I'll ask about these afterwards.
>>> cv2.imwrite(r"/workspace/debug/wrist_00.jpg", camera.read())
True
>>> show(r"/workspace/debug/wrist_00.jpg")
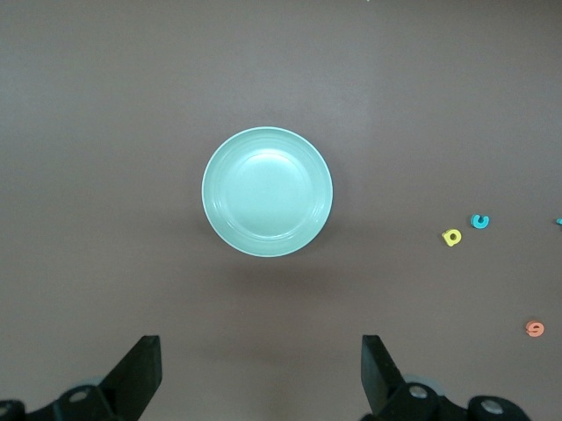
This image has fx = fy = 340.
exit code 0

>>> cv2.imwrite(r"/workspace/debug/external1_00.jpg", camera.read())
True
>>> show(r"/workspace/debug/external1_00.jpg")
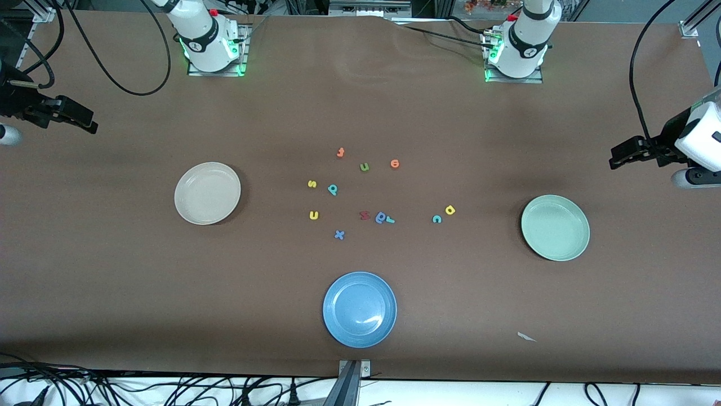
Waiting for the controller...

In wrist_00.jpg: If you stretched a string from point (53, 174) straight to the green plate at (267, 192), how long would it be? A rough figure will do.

0.34 metres

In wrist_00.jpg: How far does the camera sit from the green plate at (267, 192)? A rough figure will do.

0.53 metres

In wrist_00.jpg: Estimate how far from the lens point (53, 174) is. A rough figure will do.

0.54 metres

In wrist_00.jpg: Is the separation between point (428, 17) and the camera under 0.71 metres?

yes

